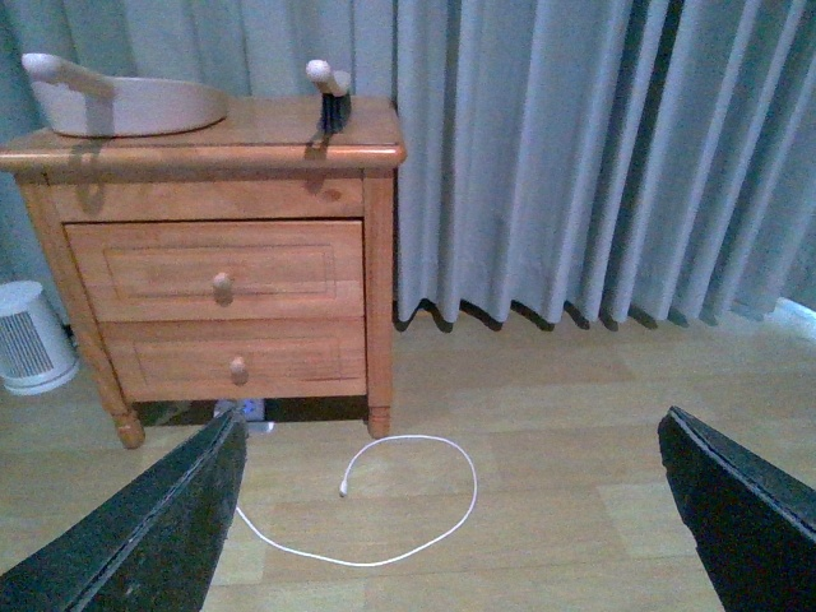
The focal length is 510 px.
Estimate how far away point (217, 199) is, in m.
0.632
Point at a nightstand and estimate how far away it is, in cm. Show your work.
Position in the image: (217, 281)
Opposite edges: (54, 278), (392, 264)
Size in the image = √((392 - 54)² + (278 - 264)²) = 338 px
Real size ≈ 44.9 cm
Depth = focal length · real size / size in the image = 510 · 44.9 / 338 = 67.7 cm
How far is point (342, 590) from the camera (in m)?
0.652
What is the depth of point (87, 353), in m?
0.732
